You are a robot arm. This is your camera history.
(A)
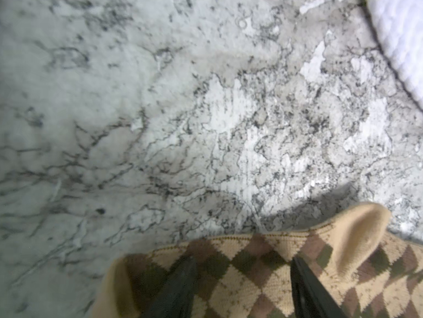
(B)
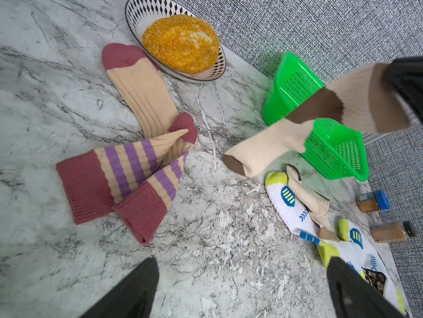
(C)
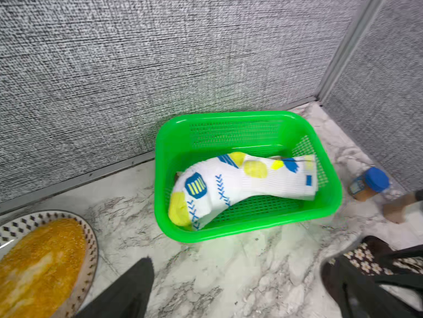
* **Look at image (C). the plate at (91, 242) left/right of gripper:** Left
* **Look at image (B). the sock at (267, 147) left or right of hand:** Right
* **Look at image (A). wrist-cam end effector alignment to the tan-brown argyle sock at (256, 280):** Right by 0.008 m, down by 0.008 m
